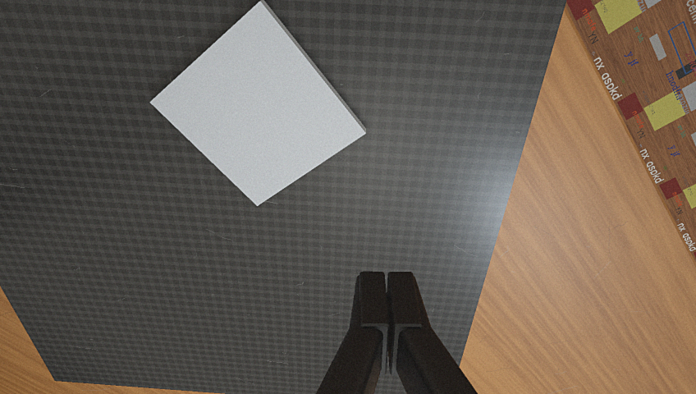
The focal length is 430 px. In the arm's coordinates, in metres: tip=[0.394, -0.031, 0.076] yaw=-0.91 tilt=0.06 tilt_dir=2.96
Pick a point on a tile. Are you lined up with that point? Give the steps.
Tile: at (259, 107)
Going straight down, the gripper lands at: (380, 98)
Offset right in the image ≈ -0.080 m
Offset up in the image ≈ -0.005 m
Image right, in the arm's axes = (cos(yaw), sin(yaw)) = (cos(-0.91), sin(-0.91)) = (0.614, -0.790)
Image up, in the arm's axes = (-sin(yaw), cos(yaw)) = (0.790, 0.614)
Move = offset right × image right + offset up × image up = -0.080 × (0.614, -0.790) + (-0.005) × (0.790, 0.614) = (-0.053, 0.060) m
New position = tip + move = (0.394, -0.031) + (-0.053, 0.060) = (0.341, 0.029) m
Length of the move = √((-0.053)² + 0.060²) = 0.080 m
Lined up (within 0.02 m)? 0.080 ≥ 0.02, so no
